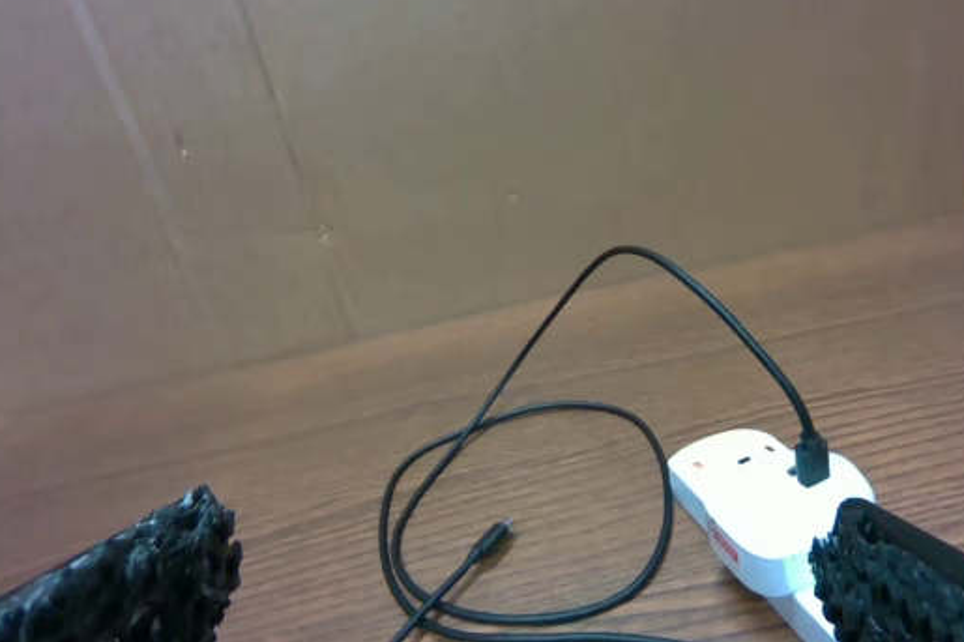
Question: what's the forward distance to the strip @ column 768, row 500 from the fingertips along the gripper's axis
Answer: 13.4cm

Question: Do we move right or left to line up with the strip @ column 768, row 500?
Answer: Right

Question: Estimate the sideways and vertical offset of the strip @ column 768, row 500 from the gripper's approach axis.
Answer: Right: 10.0cm, down: 11.6cm

